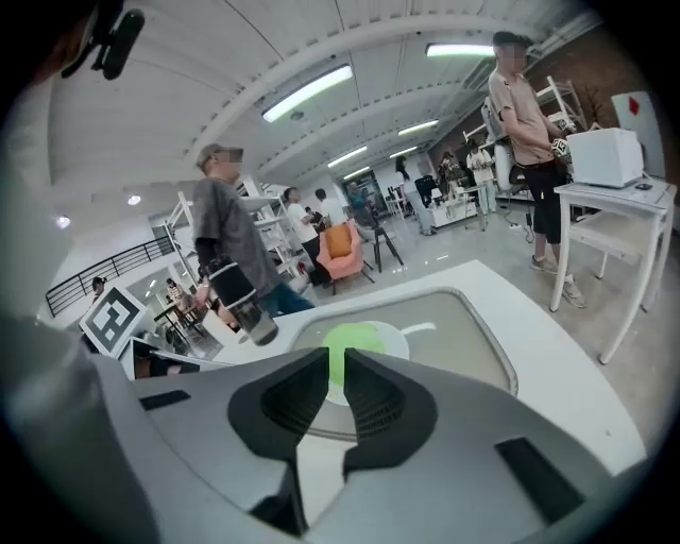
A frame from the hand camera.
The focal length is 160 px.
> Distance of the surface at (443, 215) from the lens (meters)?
2.73 meters.
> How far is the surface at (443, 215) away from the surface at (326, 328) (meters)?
3.37 meters.
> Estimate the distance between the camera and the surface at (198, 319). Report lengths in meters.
3.39 meters.
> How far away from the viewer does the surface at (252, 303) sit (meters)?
0.37 meters.
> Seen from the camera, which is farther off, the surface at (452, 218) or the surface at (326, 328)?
The surface at (452, 218).
